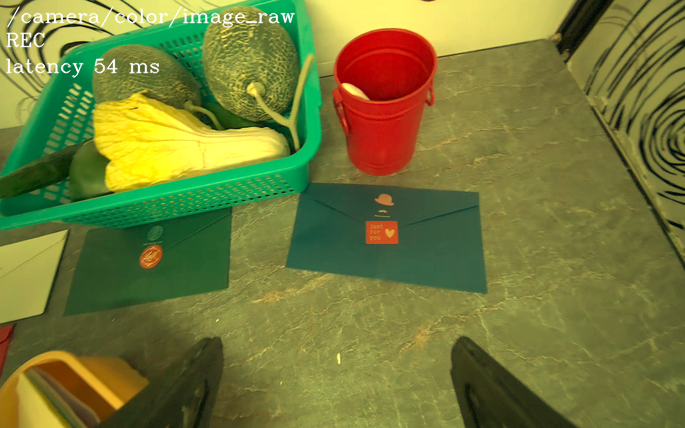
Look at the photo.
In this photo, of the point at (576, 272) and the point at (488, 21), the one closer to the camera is the point at (576, 272).
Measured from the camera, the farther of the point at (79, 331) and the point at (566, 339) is the point at (79, 331).
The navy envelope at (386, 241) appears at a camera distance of 11.1 inches.
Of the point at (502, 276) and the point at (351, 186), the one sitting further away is the point at (351, 186).
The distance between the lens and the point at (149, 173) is 10.0 inches.
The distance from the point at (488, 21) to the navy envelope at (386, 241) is 14.1 inches.
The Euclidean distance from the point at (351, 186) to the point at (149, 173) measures 8.9 inches.
